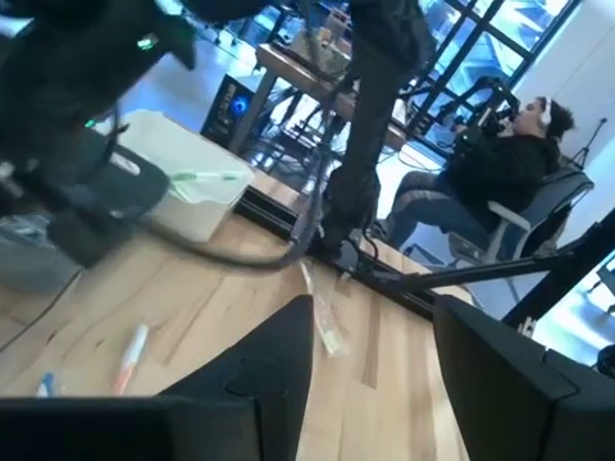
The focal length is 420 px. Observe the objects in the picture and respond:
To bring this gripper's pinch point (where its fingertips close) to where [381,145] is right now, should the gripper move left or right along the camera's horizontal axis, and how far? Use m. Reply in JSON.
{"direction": "right", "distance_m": 0.084}

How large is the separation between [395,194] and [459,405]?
2.127 m

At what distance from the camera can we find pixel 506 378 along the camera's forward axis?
2.61 inches

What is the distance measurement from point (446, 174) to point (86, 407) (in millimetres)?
2227

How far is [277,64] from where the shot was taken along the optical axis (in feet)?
6.013

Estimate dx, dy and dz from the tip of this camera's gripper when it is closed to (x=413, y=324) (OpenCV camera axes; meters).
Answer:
(0.161, 0.141, 0.585)

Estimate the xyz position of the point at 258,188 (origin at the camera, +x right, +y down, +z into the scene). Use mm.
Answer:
(-90, -78, 788)

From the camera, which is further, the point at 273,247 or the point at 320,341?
the point at 273,247

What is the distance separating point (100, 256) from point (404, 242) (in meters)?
2.048

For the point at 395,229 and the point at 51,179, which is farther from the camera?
the point at 395,229

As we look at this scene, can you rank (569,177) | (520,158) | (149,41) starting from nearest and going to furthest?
(149,41), (520,158), (569,177)

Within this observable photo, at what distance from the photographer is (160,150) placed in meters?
0.641

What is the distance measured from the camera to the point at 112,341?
417 mm

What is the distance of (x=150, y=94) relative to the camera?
2.803 meters

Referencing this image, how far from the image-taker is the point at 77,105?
246 mm

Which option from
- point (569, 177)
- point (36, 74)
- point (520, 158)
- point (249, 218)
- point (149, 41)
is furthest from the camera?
point (569, 177)

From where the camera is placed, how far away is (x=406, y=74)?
18.19 inches

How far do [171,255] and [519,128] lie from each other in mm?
1907

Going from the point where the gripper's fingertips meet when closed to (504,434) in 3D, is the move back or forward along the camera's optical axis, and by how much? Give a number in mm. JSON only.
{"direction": "back", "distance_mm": 40}

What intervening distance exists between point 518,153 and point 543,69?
2736 millimetres

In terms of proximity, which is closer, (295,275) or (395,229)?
(295,275)

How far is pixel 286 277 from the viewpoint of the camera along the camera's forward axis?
0.630 m

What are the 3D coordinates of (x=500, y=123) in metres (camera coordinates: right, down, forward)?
(0.944, -0.524, 1.953)

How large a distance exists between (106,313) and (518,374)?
447mm

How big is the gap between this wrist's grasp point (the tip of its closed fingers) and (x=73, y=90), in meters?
0.223

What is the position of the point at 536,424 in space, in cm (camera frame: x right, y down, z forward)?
(3.4, 2.9, 5.9)

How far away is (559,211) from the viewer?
2.147 m
